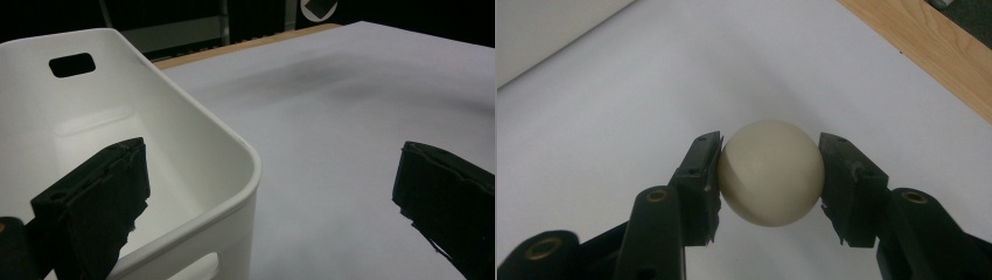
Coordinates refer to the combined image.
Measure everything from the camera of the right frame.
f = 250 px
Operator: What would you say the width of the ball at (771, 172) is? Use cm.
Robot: 4
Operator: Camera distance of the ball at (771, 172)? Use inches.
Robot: 3
